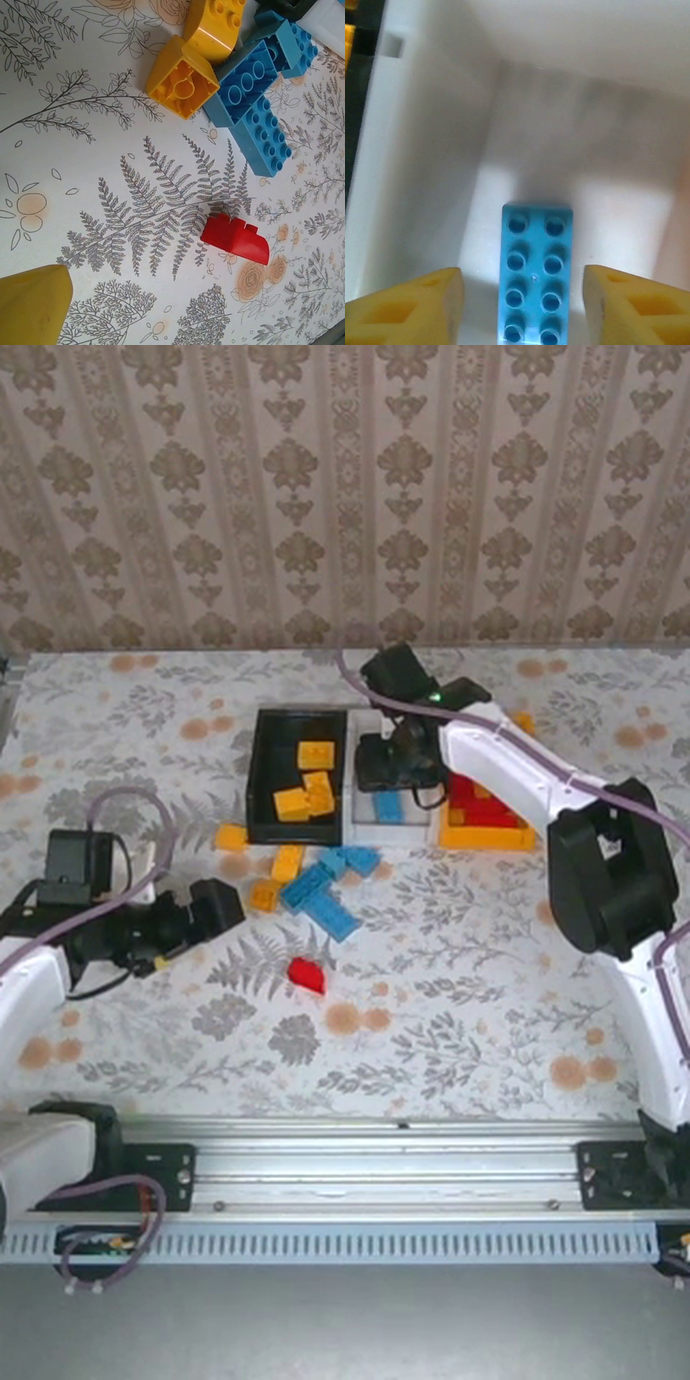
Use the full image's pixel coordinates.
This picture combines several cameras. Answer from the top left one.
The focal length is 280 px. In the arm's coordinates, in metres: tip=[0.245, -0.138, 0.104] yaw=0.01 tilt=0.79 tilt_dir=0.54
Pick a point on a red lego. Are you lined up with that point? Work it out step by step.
Red lego: at (234, 239)
Going straight down, the gripper lands at: (105, 223)
Error right in the picture ≈ 0.077 m
Error up in the picture ≈ -0.020 m
Picture right, in the arm's axes = (cos(yaw), sin(yaw)) = (cos(0.01), sin(0.01)) = (1.000, 0.010)
Picture up, in the arm's axes = (-sin(yaw), cos(yaw)) = (-0.010, 1.000)
Move = error right * picture right + error up * picture up = 0.077 * (1.000, 0.010) + (-0.020) * (-0.010, 1.000) = (0.077, -0.019) m
Target = tip + move = (0.245, -0.138) + (0.077, -0.019) = (0.322, -0.157) m
Length of the move = sqrt(0.077^2 + (-0.019)^2) = 0.079 m
Lined up (within 0.02 m)? 0.079 >= 0.02, so no
